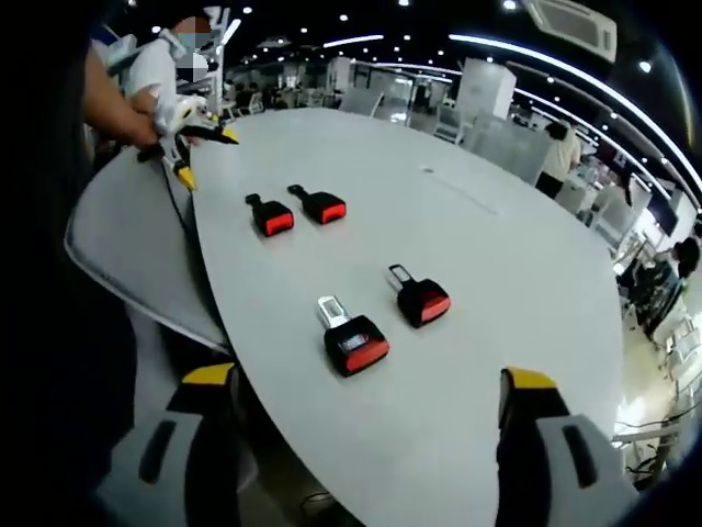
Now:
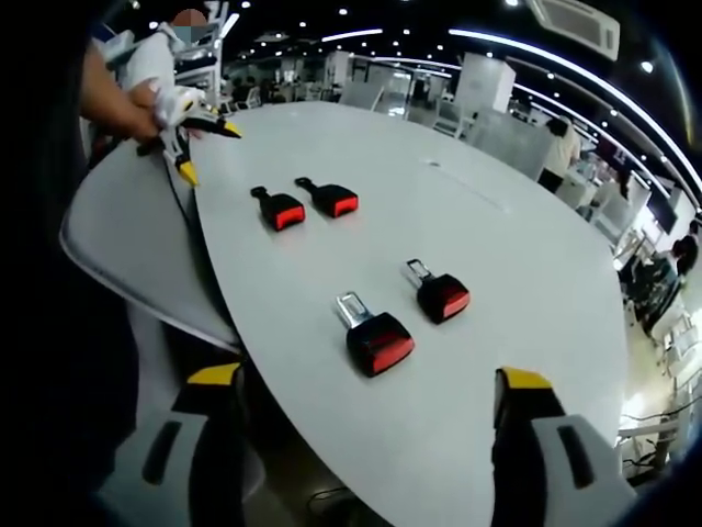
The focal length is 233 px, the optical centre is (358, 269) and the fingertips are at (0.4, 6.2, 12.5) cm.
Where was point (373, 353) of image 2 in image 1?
[347, 353]
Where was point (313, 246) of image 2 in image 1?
[301, 252]
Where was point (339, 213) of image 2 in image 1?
[327, 220]
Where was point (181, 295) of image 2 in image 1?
[176, 298]
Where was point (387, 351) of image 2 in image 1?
[361, 353]
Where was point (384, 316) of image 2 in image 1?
[360, 318]
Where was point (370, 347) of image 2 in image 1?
[344, 348]
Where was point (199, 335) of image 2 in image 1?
[193, 337]
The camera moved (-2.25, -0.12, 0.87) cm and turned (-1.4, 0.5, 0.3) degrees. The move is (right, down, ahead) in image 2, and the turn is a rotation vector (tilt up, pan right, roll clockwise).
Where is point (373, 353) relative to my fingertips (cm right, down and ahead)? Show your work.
Same point in image 1: (347, 353)
Lens distortion: small
Without the rotation = (347, 353) rotated by (1.4, -0.5, -0.3) degrees = (345, 347)
Parallax in x = 345 − 373 = -28 px
Pixels from centre = 345 − 358 = -13 px
Depth = (focal length × move right − pixels from centre × move ahead) ÷ parallax = (233 × (-2.25) − (-13) × 0.87) ÷ (-28) = (-524.25 − (-11.31)) ÷ (-28) = -512.94 ÷ (-28) = 18.3 cm
Right of the camera ≈ 1.2 cm
Down from the camera ≈ 6.9 cm
Offset = (right, down, depth) − fingertips = (1.2, 6.9, 18.3) − (0.4, 6.2, 12.5) = (0.8, 0.7, 5.8) cm
Between the fingers? no
